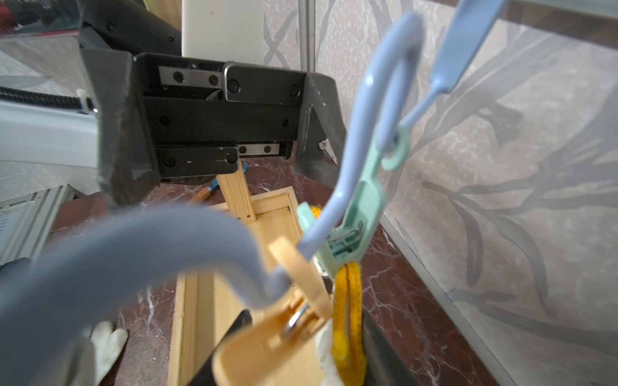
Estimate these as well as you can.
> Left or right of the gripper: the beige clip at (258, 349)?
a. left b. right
a.
